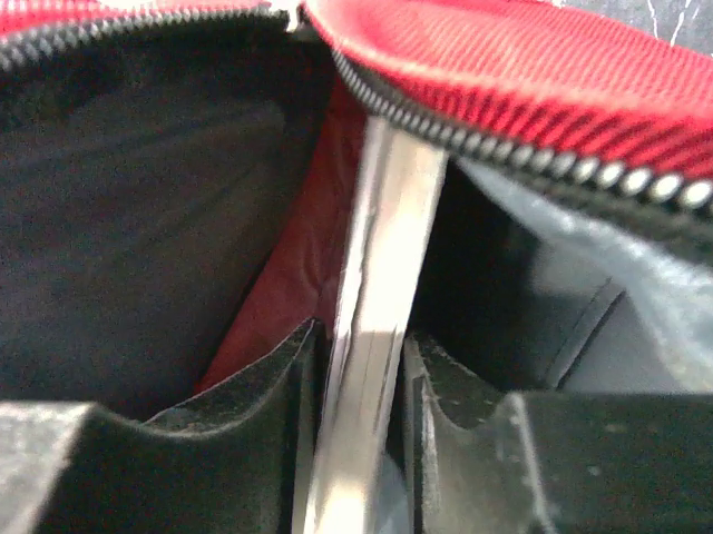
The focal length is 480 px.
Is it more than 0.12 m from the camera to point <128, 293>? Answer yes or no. Yes.
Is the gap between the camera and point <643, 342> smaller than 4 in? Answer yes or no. No.
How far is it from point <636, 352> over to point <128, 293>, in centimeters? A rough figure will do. 16 cm.
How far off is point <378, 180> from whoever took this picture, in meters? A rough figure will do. 0.12 m.
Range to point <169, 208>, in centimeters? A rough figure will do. 15 cm.
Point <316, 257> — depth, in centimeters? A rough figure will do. 18 cm.
